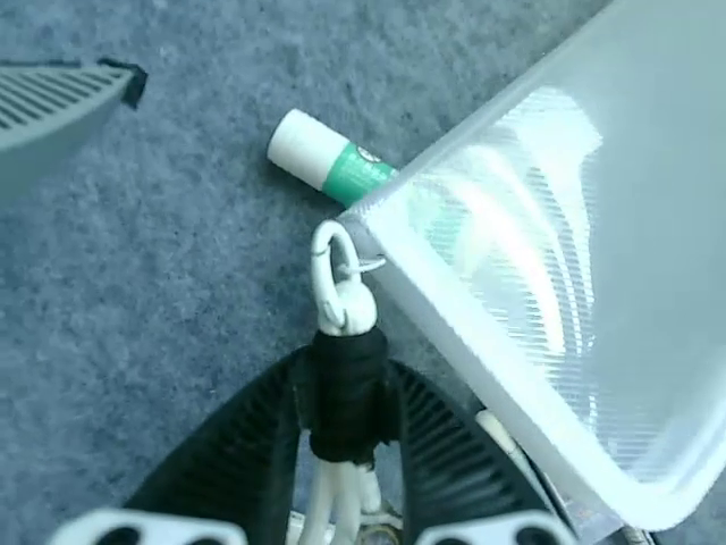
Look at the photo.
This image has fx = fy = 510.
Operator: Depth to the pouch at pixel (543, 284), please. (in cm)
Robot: Depth: 18.4 cm.
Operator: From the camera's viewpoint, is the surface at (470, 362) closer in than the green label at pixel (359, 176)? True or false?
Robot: true
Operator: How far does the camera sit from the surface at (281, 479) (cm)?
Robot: I'd estimate 8.9 cm.
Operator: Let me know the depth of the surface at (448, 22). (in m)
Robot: 0.186 m.
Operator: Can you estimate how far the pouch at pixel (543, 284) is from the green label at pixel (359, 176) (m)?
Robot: Just about 0.077 m.
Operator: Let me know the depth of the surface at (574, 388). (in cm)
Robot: I'd say 18.4 cm.
